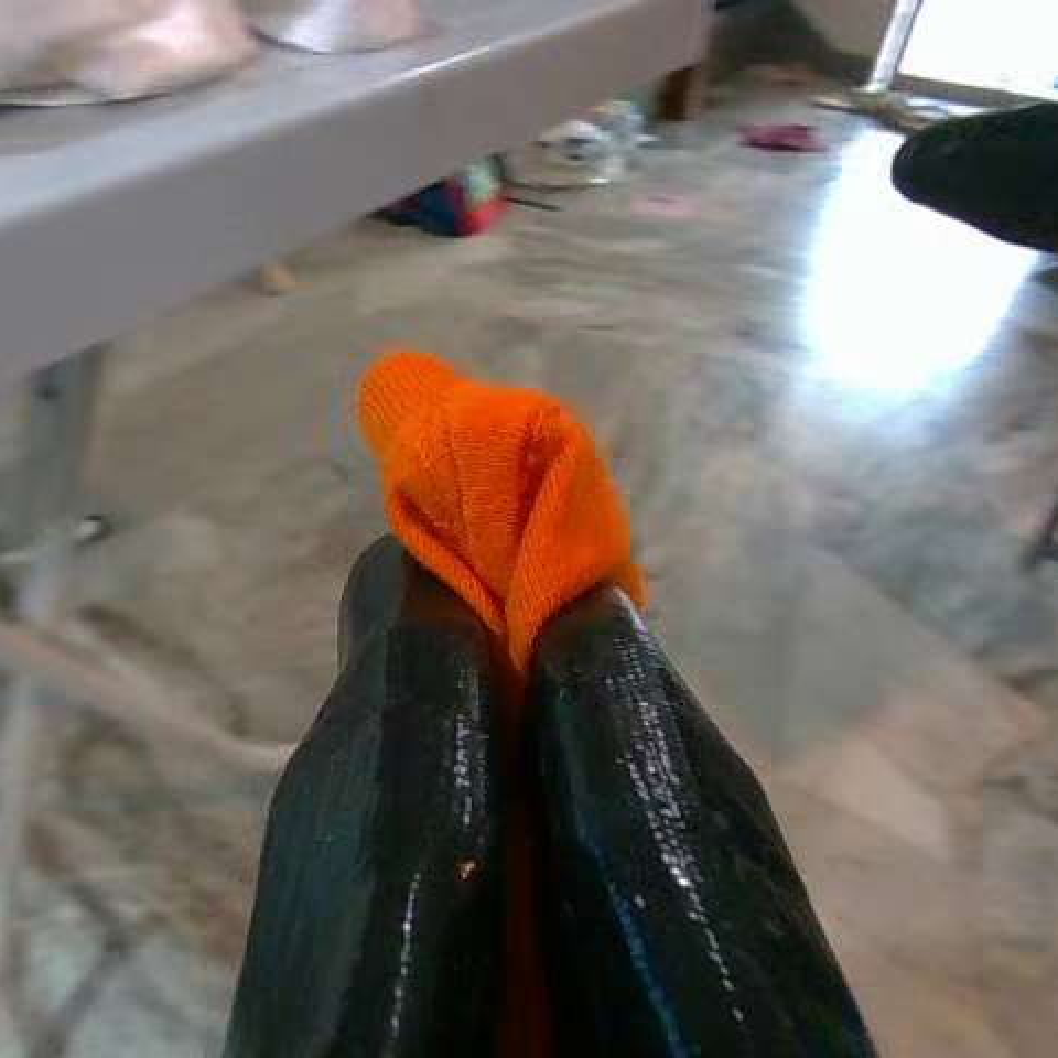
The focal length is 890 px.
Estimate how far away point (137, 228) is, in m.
0.253
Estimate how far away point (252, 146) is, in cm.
27.4
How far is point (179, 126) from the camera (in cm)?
26.9
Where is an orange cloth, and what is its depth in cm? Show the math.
Position in the image: (499, 486)
Endpoints: (404, 544), (586, 436)
Apparent size = √((586 − 404)² + (544 − 436)²) = 212 px
Physical size ≈ 1.9 cm
Distance from the camera = focal length × physical size / apparent size = 890 × 1.9 / 212 = 8.0 cm
